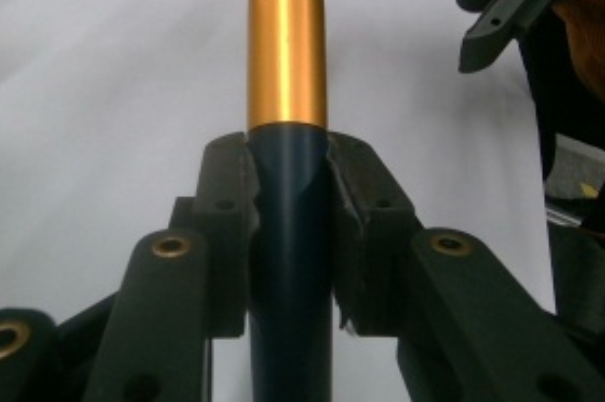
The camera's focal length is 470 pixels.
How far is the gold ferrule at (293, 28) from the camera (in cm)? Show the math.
Actual size ~ 1.4 cm
Edges: (249, 28), (323, 28)
Size in the image = 323 - 249 = 74 px
Depth = focal length * actual size / size in the image = 470 * 1.4 / 74 = 8.9 cm
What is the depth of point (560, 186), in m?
1.299
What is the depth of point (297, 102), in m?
0.083
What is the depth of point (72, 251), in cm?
19.0
